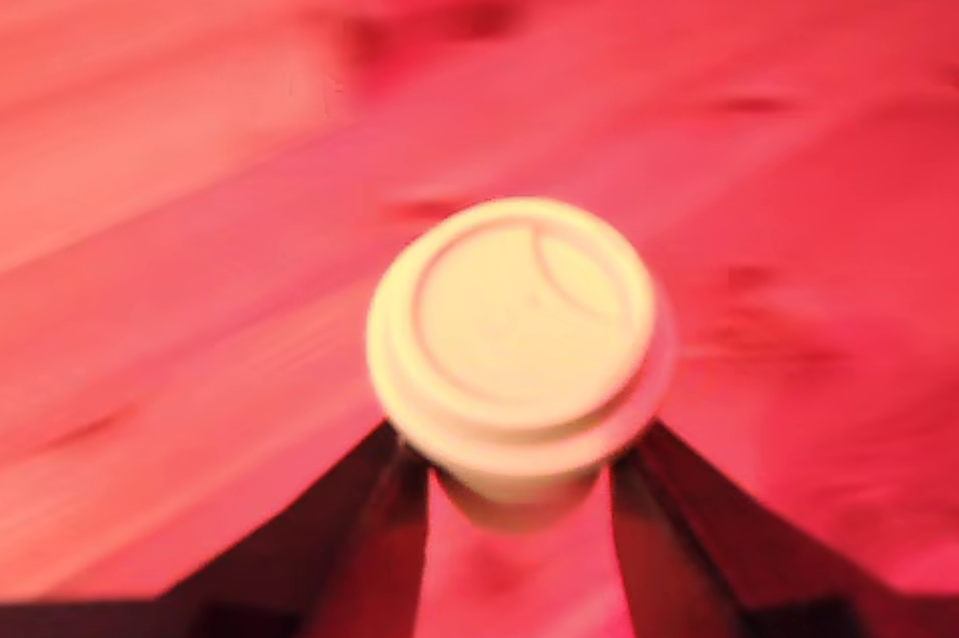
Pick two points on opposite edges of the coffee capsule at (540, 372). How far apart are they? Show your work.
Real size ≈ 3.5 cm
Edges: (431, 228), (606, 460)
Size in the image = sqrt((606 - 431)^2 + (460 - 228)^2) = 291 px
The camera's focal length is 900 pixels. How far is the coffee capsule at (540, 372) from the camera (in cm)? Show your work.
Distance = focal length * real size / size in the image = 900 * 3.5 / 291 = 10.8 cm
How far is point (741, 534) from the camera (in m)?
0.086
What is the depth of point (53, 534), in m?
0.276
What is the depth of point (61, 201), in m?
0.347
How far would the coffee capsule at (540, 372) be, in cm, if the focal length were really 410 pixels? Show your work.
Distance = focal length * real size / size in the image = 410 * 3.5 / 291 = 4.9 cm
